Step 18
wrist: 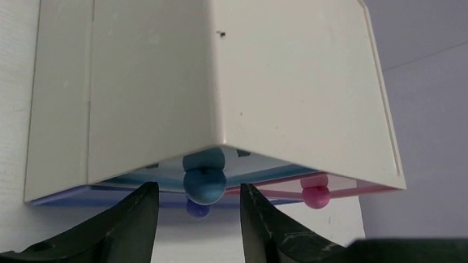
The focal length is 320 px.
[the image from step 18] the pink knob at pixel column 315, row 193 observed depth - 21.7 cm
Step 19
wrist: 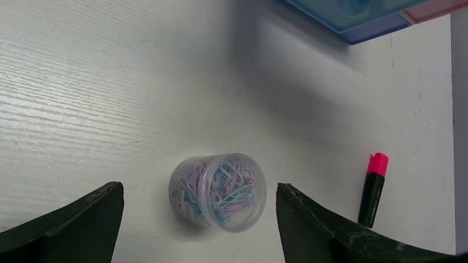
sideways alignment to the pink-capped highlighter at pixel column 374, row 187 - 22.9 cm right
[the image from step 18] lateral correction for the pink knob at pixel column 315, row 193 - Right
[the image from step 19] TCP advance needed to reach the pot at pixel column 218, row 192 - 4.4 cm
